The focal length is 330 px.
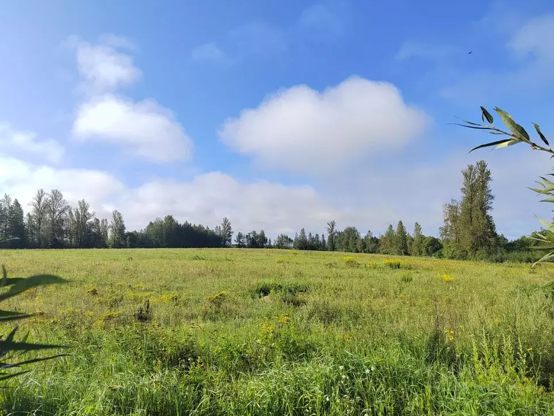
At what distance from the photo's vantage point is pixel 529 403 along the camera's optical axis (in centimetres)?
316

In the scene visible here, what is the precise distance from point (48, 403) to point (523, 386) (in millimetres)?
4948

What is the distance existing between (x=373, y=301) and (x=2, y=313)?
9.77 metres

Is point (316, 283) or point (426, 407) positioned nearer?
point (426, 407)

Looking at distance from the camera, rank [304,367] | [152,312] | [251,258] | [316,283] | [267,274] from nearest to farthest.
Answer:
[304,367] < [152,312] < [316,283] < [267,274] < [251,258]

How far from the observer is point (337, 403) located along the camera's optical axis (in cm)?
329

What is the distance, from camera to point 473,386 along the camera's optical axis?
3445 millimetres

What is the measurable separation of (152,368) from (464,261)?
34359 mm

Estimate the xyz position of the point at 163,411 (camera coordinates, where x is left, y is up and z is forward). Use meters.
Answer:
(1.15, -2.06, 3.29)

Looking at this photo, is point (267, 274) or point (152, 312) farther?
point (267, 274)

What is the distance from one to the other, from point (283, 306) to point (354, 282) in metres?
5.75

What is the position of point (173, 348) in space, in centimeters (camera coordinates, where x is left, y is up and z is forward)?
(154, -209, 484)

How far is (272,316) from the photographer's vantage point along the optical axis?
7.75 m

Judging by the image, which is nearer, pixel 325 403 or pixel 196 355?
pixel 325 403

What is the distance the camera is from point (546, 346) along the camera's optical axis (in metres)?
4.88

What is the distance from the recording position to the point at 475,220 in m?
41.9

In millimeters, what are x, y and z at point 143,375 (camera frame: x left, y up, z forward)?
(1647, -2066, 3998)

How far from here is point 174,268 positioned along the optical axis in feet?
60.5

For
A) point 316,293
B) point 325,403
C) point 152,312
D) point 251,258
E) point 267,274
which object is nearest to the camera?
point 325,403

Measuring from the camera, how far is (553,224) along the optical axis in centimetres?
202

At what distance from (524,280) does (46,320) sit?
17205mm

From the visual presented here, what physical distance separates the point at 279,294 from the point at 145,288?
199 inches

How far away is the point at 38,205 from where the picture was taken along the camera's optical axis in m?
68.0
